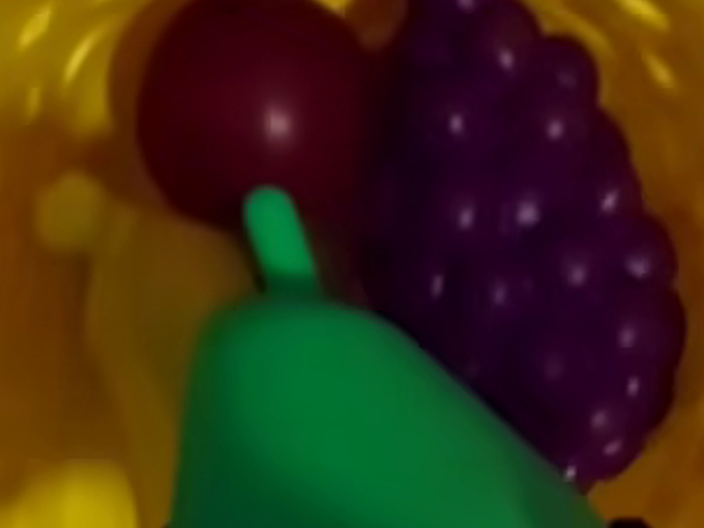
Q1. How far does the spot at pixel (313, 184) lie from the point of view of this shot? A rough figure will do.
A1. 169 mm.

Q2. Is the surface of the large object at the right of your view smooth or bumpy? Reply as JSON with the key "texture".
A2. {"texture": "bumpy"}

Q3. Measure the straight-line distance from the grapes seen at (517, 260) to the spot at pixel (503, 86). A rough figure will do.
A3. 34 mm.

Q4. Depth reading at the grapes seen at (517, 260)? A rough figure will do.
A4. 172 mm.

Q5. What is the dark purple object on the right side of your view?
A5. It looks like a bunch of toy grapes.

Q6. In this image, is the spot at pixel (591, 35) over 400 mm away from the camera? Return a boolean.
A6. False

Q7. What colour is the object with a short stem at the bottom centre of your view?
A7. Green

